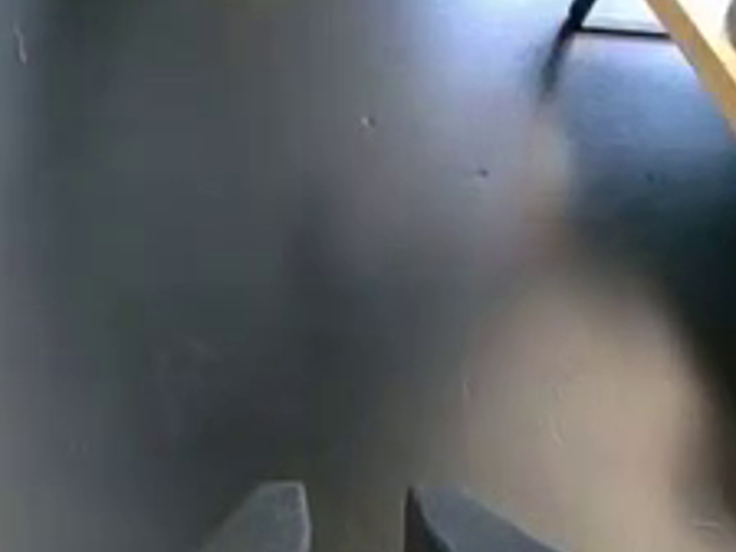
1. Judging by depth only, is the spot at pixel x=149, y=185 nearer to the viewer than the spot at pixel x=484, y=175?
yes
2. The spot at pixel x=553, y=271 or the spot at pixel x=389, y=530: which one is nearer the camera?
the spot at pixel x=389, y=530
3. How far is the spot at pixel x=310, y=93 from me, looking through this camera, in centimeters?
38.4 centimeters
4. What distance is there between the spot at pixel x=80, y=11 and the spot at pixel x=310, y=93, in centimeters?
8.5 centimeters
5. Is distance camera to the spot at pixel x=323, y=4 smaller than 20 centimeters?
no
6. Is the camera more than 30 centimeters away from the spot at pixel x=80, y=11?
yes
